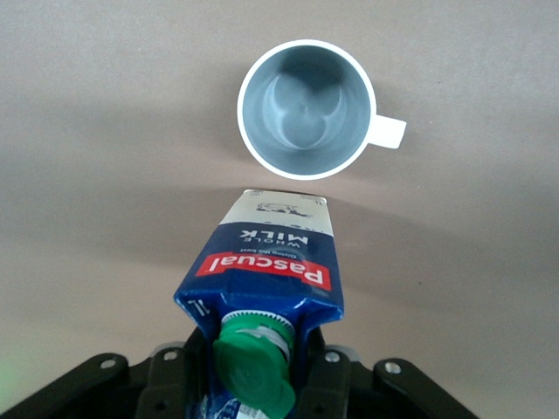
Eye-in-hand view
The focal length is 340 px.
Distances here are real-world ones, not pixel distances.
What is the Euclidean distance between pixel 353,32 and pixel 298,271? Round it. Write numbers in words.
Twenty-one centimetres.
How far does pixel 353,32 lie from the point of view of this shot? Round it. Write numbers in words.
Twenty-seven centimetres.
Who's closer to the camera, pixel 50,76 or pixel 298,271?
Pixel 298,271.
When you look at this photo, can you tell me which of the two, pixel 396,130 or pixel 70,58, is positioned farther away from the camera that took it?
Pixel 70,58.
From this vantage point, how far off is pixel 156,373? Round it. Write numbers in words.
Ten centimetres.
